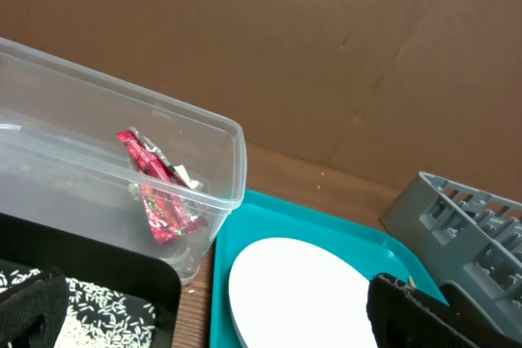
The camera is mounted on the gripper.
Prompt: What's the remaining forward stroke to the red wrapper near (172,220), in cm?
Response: 14cm

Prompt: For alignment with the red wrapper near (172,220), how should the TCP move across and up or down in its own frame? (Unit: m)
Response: left: 0.04m and down: 0.07m

